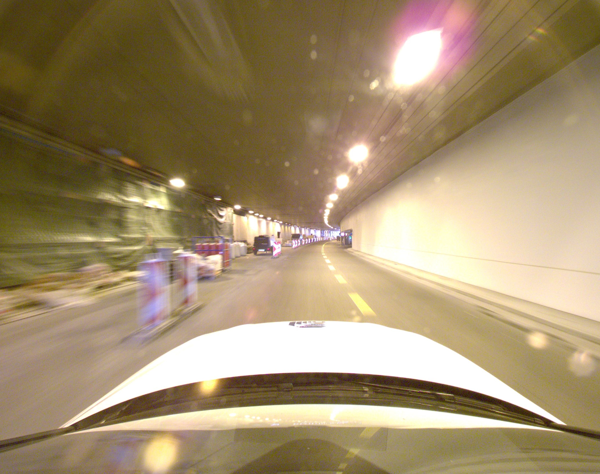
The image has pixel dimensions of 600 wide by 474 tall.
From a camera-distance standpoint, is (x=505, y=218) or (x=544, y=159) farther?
(x=505, y=218)

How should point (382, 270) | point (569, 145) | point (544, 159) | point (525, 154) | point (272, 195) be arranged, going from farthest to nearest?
1. point (272, 195)
2. point (382, 270)
3. point (525, 154)
4. point (544, 159)
5. point (569, 145)

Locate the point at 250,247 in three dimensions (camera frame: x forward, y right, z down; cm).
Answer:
(2187, -520, 111)

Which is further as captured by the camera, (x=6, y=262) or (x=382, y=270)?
(x=382, y=270)

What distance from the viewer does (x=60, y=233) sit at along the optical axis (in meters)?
6.62

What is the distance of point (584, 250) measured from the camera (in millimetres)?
3752

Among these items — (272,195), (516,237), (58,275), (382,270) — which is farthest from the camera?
(272,195)

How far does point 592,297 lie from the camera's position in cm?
364

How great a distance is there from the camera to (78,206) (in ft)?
23.3

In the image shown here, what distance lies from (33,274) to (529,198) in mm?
11673

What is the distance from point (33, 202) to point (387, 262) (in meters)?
13.2

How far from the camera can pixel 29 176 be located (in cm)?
580

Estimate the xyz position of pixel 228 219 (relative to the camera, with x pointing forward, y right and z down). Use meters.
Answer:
(19.71, -6.66, -1.43)

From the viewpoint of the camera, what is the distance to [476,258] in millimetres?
6143

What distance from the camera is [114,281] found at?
23.6ft

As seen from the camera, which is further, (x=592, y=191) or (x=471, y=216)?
(x=471, y=216)

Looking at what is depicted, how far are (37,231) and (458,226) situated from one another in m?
11.9

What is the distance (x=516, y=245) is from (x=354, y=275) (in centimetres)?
487

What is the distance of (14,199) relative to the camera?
5.49 m

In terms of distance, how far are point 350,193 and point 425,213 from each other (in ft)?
22.7

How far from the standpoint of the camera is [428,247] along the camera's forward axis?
8.62m

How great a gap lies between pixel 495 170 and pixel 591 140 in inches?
72.5

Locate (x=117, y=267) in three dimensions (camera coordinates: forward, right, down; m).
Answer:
(8.23, -6.87, 1.15)
